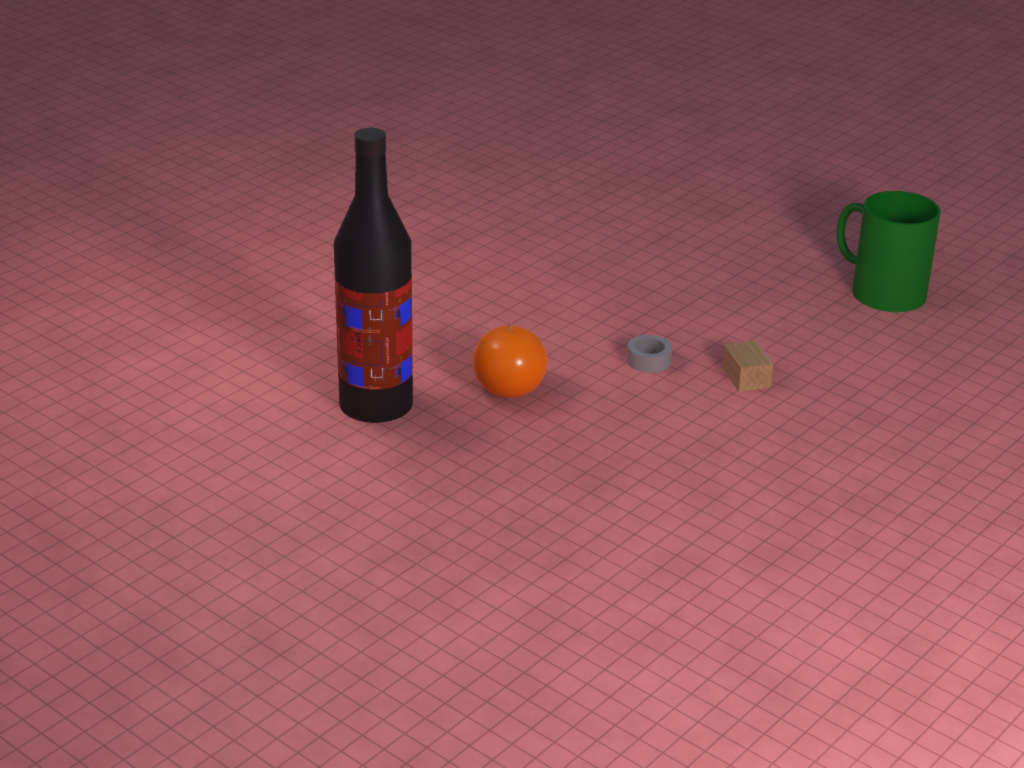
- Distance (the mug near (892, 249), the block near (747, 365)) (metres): 0.25
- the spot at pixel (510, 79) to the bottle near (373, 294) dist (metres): 0.92
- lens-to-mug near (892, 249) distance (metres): 2.03
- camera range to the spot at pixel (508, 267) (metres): 2.14
